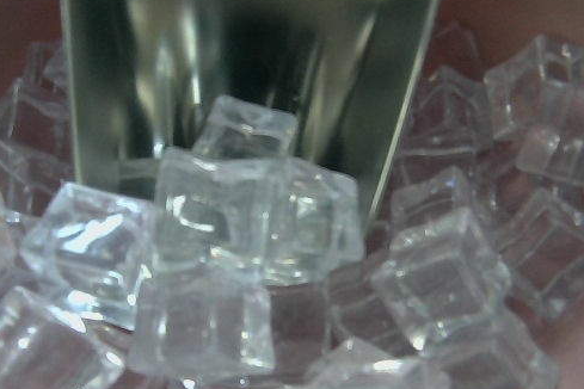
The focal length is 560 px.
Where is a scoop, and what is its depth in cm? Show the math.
Position in the image: (317, 41)
Edges: (71, 94), (410, 94)
Size in the image = 410 - 71 = 339 px
Actual size ≈ 8.1 cm
Distance from the camera = focal length * actual size / size in the image = 560 * 8.1 / 339 = 13.4 cm
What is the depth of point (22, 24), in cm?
17.1
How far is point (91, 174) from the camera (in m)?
0.13
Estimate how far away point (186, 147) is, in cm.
13.9
